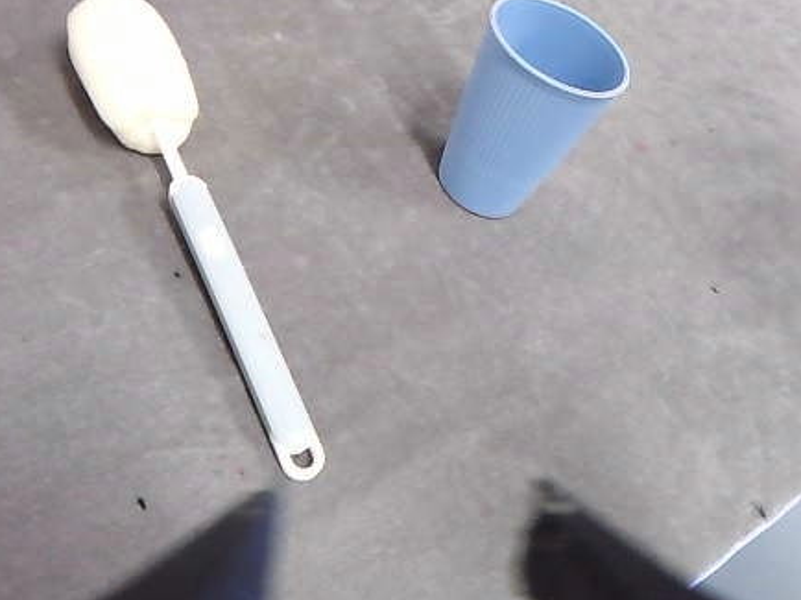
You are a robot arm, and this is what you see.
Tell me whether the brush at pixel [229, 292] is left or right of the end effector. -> left
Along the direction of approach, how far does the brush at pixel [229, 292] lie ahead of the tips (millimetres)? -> 260 millimetres
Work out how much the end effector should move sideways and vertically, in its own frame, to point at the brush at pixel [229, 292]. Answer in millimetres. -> left 82 millimetres, down 44 millimetres
